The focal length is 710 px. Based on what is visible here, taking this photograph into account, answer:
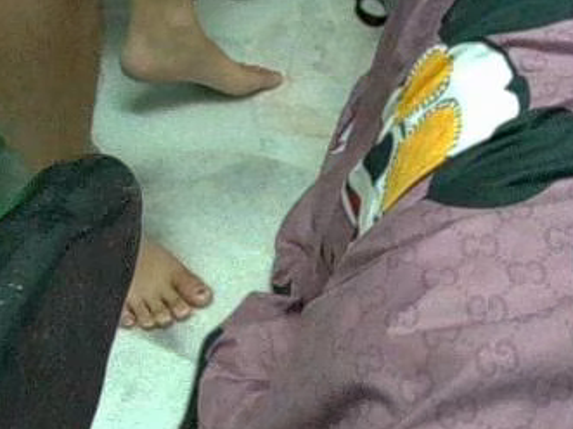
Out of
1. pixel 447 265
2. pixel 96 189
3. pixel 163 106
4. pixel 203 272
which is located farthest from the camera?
pixel 163 106

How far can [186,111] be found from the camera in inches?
40.28

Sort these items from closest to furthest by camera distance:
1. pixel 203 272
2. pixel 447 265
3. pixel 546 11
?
pixel 447 265
pixel 546 11
pixel 203 272

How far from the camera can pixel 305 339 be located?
361 mm

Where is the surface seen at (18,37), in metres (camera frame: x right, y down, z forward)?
(-0.210, -0.139, 0.547)

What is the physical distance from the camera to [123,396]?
0.755m

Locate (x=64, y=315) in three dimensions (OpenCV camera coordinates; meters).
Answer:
(-0.023, 0.010, 0.075)

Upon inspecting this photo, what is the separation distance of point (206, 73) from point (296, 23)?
266 millimetres

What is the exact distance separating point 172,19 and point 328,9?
380 mm

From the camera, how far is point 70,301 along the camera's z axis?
0.077 m

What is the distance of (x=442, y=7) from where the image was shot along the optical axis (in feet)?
1.662

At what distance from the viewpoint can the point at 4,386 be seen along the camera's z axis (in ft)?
0.207

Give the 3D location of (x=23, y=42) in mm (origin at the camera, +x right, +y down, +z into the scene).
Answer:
(-207, -136, 552)

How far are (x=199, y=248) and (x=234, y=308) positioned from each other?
14.4 centimetres

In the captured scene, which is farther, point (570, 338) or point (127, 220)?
point (570, 338)

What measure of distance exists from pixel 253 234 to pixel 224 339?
20.2 cm

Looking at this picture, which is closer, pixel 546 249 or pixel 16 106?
pixel 546 249

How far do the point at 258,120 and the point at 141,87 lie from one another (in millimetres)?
198

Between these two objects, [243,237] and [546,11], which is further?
[243,237]

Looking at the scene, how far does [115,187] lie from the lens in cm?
9.2

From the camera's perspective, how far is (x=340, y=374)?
30.8 centimetres

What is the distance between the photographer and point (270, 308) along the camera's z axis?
0.730 m

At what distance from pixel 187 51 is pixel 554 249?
2.359 feet
